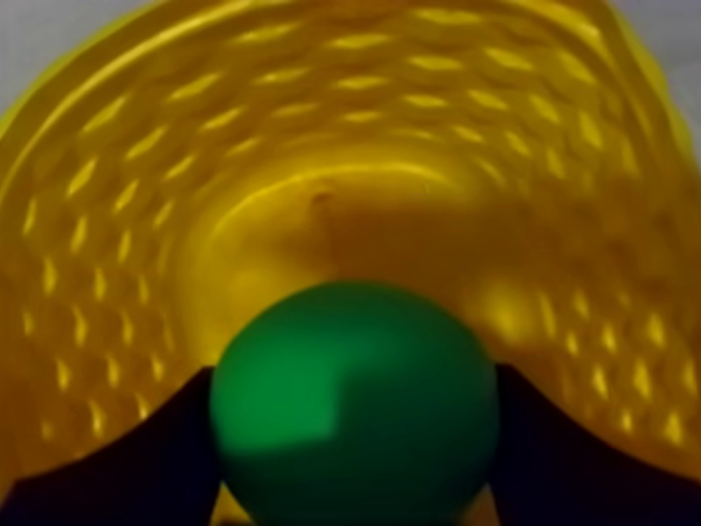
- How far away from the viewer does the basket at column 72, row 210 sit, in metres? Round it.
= 0.15
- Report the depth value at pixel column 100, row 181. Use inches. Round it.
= 6
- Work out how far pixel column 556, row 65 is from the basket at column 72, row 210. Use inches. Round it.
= 6
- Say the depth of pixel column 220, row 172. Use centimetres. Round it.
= 20
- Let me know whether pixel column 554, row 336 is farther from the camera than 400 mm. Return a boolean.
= False
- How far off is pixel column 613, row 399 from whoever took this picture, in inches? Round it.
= 6
